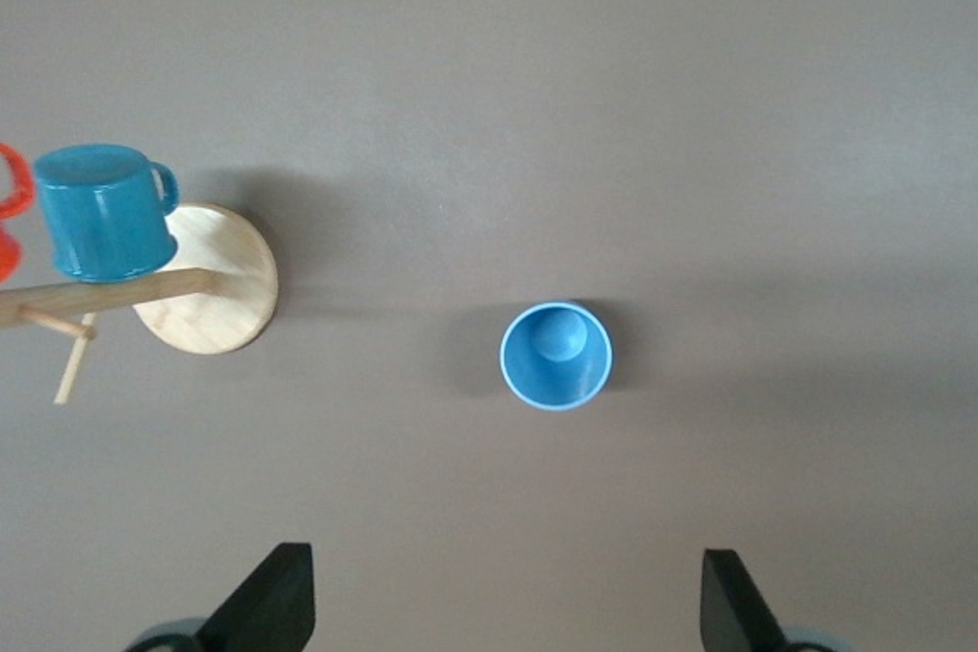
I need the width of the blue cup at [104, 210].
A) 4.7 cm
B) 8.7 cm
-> B)
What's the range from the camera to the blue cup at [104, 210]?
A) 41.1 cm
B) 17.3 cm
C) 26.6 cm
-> A)
